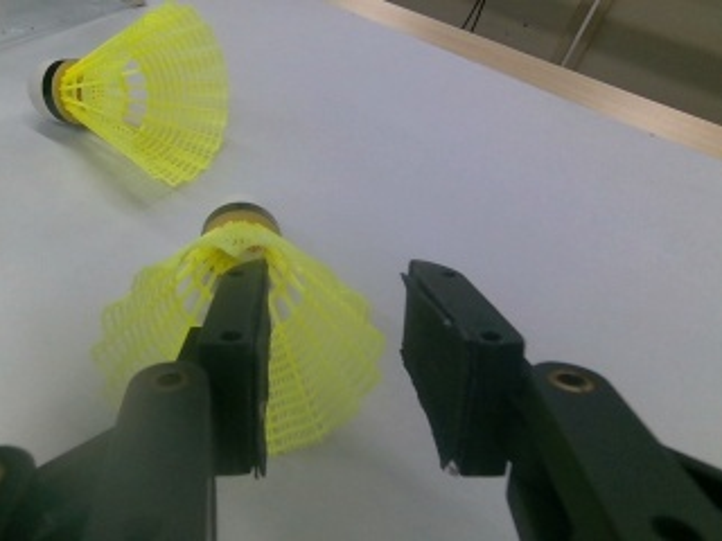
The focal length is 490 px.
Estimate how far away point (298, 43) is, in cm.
30.0
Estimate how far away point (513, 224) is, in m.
0.207
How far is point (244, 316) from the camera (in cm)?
8.1
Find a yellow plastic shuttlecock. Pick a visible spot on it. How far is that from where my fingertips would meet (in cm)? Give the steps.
Where the fingertips would meet: at (333, 298), depth ≈ 11.2 cm
Yellow plastic shuttlecock: at (163, 107), depth ≈ 19.8 cm
Ahead = object depth − fingertip depth = 19.8 − 11.2 = 8.6 cm
Right of the fingertips ≈ -6.2 cm
Down from the fingertips ≈ -7.2 cm
Straight-line distance = √(ahead² + right² + down²) = √(8.6² + (-6.2)² + (-7.2)²) = 12.8 cm
